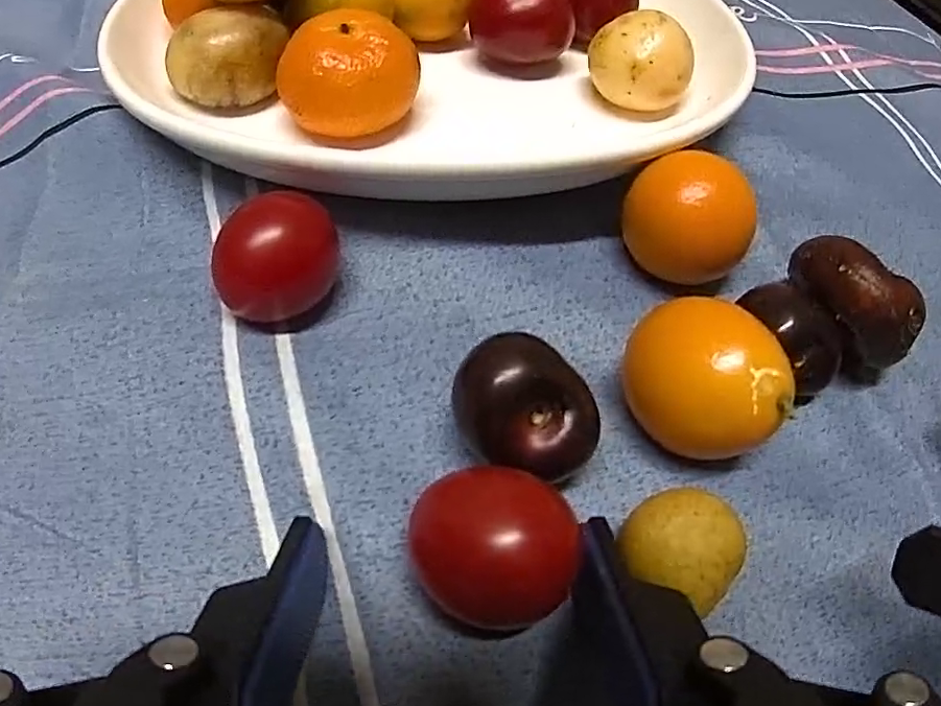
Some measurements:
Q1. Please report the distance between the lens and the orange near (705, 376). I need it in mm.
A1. Approximately 120 mm

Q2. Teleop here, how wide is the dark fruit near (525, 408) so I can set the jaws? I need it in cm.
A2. Approximately 3.2 cm

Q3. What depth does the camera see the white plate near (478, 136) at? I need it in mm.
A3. Approximately 200 mm

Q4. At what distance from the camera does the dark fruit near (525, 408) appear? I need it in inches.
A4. Approximately 4.8 in

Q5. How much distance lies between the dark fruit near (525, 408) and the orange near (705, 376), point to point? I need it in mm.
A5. Approximately 37 mm

